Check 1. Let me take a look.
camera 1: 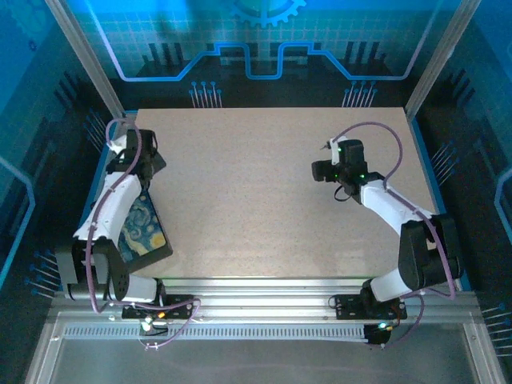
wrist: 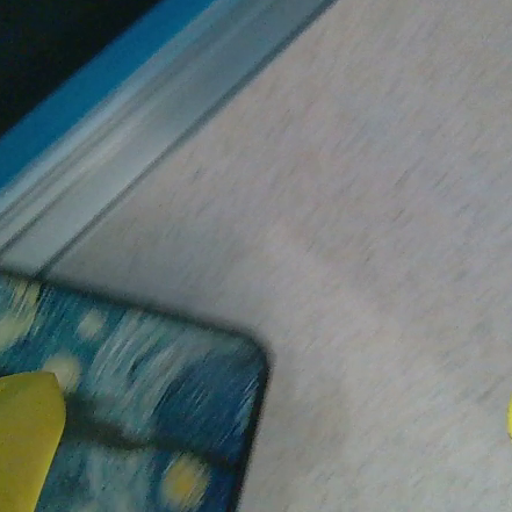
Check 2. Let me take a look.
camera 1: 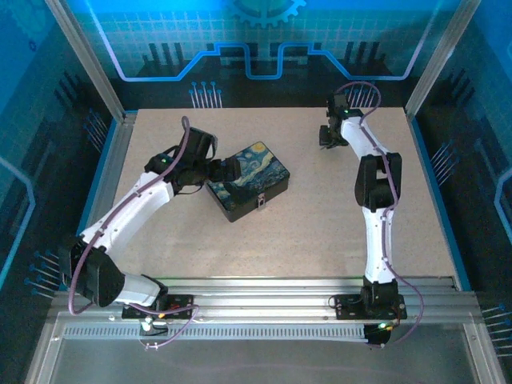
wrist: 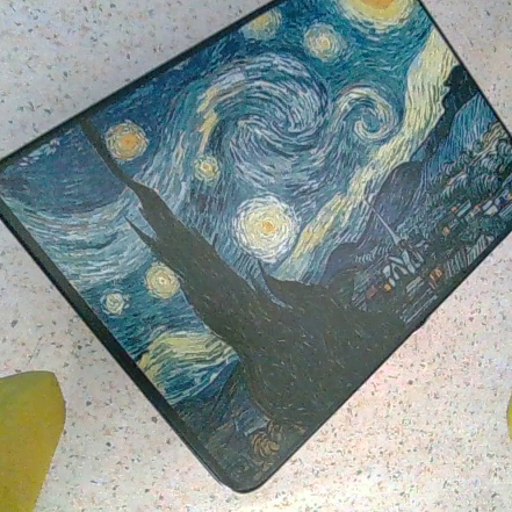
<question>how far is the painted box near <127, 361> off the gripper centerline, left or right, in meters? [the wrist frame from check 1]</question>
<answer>My estimate is 0.064 m left.</answer>
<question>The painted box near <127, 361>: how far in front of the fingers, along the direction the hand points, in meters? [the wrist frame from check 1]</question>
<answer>The painted box near <127, 361> is 0.071 m ahead.</answer>
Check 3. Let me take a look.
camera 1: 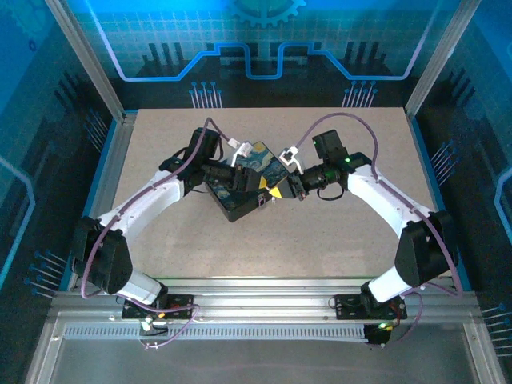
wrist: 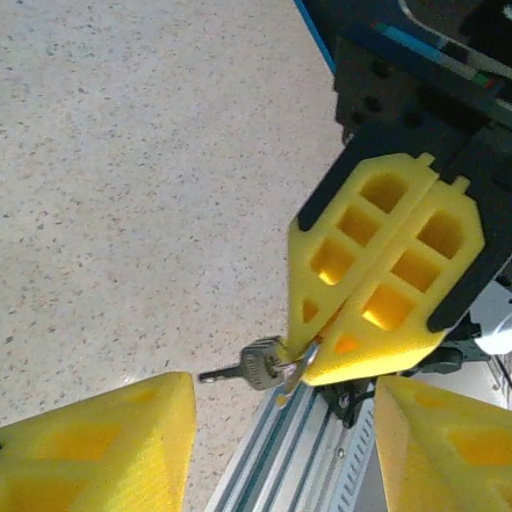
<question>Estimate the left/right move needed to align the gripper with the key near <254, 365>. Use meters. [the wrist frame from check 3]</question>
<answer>Just about 0.009 m left.</answer>
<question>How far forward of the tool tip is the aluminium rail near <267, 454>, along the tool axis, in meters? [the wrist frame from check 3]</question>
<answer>Looks like 0.194 m.</answer>
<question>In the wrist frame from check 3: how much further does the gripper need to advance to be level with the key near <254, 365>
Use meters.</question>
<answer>Approx. 0.036 m.</answer>
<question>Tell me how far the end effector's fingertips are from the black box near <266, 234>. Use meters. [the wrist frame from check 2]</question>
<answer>Distance is 0.124 m.</answer>
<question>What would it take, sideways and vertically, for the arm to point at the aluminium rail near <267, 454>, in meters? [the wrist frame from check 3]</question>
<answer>About 0.013 m left and 0.278 m down.</answer>
